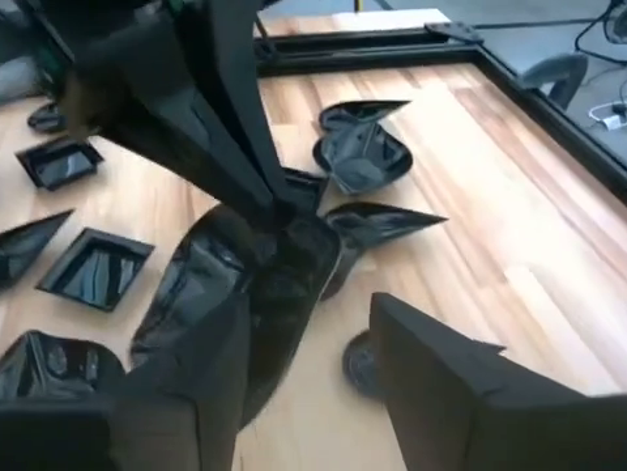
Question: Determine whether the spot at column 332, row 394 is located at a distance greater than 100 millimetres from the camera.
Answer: Yes

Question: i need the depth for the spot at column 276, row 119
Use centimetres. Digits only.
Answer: 46.5

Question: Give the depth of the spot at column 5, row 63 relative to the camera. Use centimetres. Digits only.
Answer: 10.7

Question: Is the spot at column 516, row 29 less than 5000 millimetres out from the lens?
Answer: Yes

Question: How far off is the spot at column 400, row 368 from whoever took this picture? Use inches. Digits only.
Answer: 3.5

